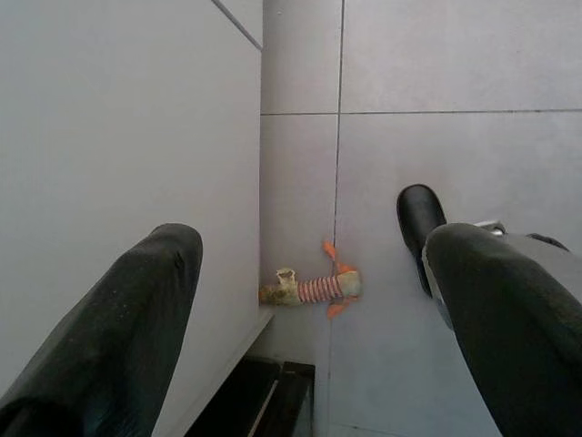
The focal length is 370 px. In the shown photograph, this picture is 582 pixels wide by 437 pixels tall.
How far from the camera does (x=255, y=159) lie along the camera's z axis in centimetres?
64.0

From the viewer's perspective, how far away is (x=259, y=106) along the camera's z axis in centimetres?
62.6

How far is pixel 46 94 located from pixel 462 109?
566 mm

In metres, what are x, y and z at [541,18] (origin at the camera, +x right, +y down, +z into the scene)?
(0.369, -0.297, 0.547)

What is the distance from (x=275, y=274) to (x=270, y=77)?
355 millimetres

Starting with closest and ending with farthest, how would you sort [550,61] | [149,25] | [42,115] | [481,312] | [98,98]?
[481,312]
[42,115]
[98,98]
[149,25]
[550,61]

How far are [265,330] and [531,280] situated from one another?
0.691 m

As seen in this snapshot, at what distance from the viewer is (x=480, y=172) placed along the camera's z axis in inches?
23.57

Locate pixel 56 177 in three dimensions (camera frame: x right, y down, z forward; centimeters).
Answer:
(-15.0, -2.5, 23.3)

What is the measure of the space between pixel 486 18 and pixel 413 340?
1.762 feet

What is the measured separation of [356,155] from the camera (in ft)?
2.099

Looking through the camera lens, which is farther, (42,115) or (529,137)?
(529,137)

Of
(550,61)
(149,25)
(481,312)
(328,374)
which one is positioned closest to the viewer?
(481,312)

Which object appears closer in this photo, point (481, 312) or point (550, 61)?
point (481, 312)

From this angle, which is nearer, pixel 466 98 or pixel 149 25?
pixel 149 25

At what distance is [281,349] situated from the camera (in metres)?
0.722

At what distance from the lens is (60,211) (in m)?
0.237

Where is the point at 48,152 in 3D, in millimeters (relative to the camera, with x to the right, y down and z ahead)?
(-150, -40, 226)

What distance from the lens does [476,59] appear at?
57.4 centimetres

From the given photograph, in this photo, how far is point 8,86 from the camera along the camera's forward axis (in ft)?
0.649

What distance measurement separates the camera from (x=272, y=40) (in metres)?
0.638

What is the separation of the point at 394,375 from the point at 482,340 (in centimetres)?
66.7

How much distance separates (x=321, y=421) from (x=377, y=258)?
35.0 cm
